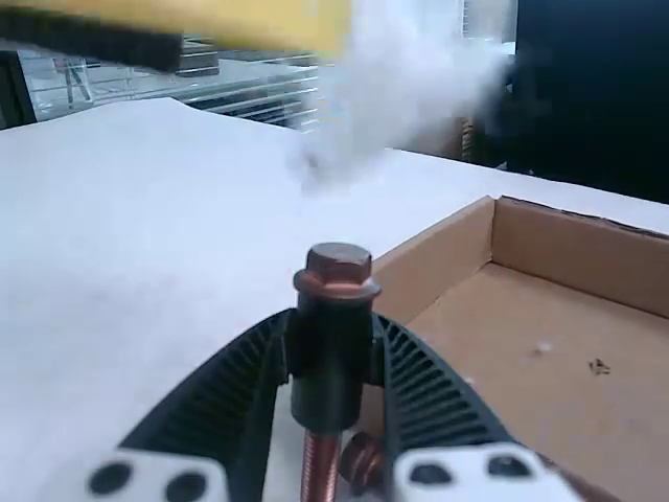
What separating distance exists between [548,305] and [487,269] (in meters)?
0.04

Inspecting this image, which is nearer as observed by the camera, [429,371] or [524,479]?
[524,479]

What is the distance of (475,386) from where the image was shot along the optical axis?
19.3 centimetres

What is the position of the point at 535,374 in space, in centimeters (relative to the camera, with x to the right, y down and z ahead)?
(8.2, 5.2, 20.1)

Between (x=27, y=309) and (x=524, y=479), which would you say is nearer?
(x=524, y=479)

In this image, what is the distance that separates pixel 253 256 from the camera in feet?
0.95

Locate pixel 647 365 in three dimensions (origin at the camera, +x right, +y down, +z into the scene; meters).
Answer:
(0.133, 0.050, 0.206)

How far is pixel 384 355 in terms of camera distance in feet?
0.37

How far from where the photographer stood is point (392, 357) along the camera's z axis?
10.7cm

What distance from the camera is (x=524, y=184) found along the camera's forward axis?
1.328 feet

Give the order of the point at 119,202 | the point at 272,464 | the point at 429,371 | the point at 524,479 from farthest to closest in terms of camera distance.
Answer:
the point at 119,202, the point at 272,464, the point at 429,371, the point at 524,479

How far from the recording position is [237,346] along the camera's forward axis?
0.358 ft

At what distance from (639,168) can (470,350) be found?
0.52m

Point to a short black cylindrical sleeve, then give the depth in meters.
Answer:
(329, 361), 0.116 meters

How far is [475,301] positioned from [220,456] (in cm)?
18.8

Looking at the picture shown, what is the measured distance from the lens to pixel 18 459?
0.534 feet

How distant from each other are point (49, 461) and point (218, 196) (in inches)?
9.41

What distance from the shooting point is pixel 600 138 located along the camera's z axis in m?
0.60
